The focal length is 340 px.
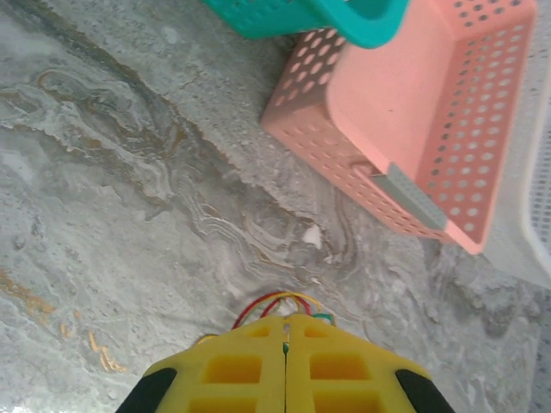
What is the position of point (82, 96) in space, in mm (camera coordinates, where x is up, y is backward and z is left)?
(60, -182, 108)

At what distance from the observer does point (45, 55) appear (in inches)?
6.79

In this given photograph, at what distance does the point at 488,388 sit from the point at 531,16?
48.0 centimetres

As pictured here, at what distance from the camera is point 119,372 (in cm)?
19.4

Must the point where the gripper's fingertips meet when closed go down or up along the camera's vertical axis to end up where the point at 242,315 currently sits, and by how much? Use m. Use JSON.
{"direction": "down", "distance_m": 0.043}

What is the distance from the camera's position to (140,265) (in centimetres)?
20.1

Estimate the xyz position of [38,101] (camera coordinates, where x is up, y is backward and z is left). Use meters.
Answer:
(0.054, -0.171, 0.124)

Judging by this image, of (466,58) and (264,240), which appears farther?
(466,58)

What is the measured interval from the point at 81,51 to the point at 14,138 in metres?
0.06

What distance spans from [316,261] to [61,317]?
0.596ft

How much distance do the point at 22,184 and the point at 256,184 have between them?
0.14 metres

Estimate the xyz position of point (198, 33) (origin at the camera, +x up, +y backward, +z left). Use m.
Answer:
(0.114, -0.221, 0.054)

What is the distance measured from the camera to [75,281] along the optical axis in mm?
181

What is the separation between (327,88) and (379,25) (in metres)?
0.04

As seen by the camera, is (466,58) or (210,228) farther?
(466,58)

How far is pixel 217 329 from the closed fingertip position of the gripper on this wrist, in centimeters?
15.3

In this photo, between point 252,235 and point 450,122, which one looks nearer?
point 252,235

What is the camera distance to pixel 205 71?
225 millimetres

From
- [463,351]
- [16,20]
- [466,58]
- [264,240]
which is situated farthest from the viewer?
[463,351]

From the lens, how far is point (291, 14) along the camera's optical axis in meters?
0.18

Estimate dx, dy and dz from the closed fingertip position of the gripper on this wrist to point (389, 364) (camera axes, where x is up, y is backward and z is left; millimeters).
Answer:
(5, 28, -20)

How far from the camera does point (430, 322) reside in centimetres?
38.7

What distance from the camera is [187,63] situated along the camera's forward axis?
21.7 cm

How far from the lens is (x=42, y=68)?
0.564 feet

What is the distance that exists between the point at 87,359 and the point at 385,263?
0.864 feet

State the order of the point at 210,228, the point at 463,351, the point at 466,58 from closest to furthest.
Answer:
the point at 210,228 → the point at 466,58 → the point at 463,351

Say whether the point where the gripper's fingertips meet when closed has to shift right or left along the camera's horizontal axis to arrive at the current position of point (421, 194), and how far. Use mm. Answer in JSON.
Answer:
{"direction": "right", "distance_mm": 94}
